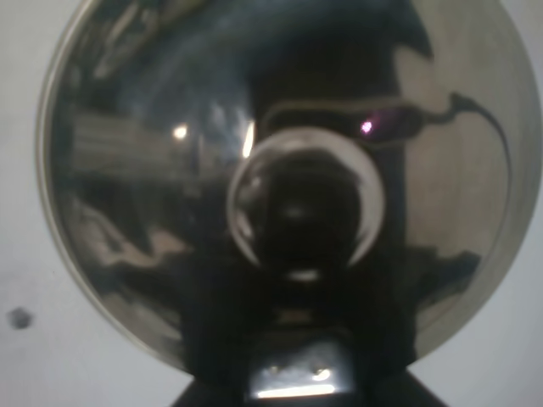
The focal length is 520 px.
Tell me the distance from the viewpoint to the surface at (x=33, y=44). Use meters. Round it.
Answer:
The depth is 0.18 m.
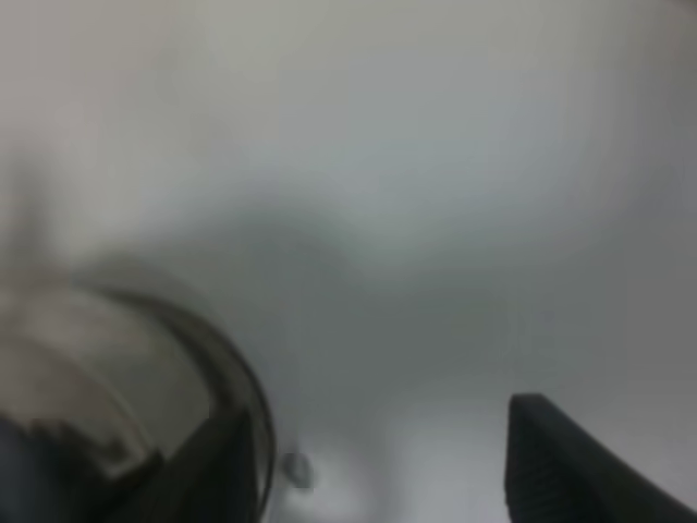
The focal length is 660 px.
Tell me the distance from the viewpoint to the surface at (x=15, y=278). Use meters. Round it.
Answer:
The depth is 0.21 m.
